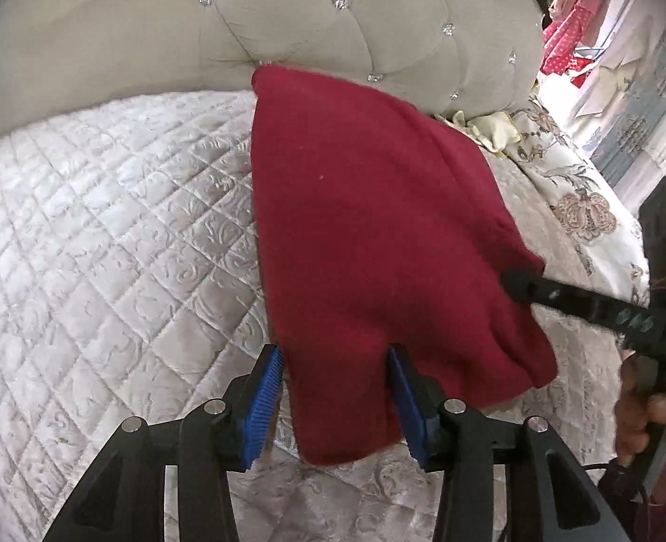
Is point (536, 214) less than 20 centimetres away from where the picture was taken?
No
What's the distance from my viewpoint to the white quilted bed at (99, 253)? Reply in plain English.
Its depth is about 14.3 centimetres.
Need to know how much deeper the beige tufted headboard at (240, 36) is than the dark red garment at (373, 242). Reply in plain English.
Close to 10.2 centimetres.
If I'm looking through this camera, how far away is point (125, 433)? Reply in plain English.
The camera is 5.7 centimetres from point (125, 433).
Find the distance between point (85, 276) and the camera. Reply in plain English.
Estimated at 13.3 centimetres.
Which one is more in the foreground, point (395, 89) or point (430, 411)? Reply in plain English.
The nearer one is point (430, 411).
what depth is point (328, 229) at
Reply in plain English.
Somewhere near 14.2 centimetres.
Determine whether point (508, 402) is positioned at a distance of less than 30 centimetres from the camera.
Yes
